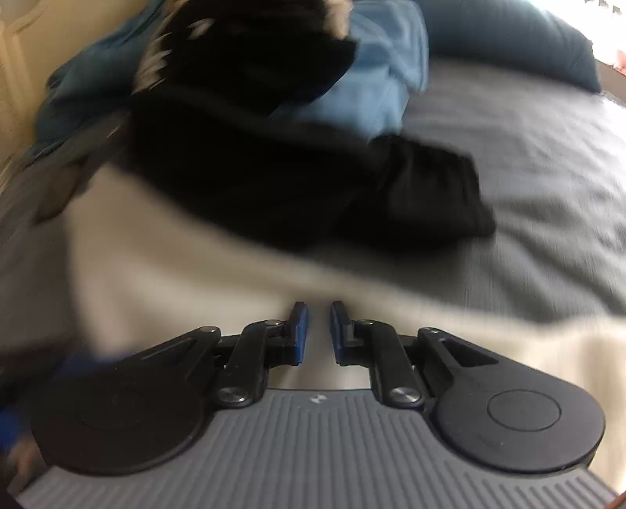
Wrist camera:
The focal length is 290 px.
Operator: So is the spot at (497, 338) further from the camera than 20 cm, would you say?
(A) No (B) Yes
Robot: A
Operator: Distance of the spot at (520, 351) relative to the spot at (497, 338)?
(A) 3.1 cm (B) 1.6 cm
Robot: B
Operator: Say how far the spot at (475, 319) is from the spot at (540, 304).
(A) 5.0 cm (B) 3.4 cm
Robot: A
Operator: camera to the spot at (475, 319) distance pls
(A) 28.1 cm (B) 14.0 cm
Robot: B
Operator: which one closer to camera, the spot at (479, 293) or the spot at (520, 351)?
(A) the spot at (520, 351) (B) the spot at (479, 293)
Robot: A
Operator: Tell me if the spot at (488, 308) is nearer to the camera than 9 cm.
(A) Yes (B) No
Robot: B
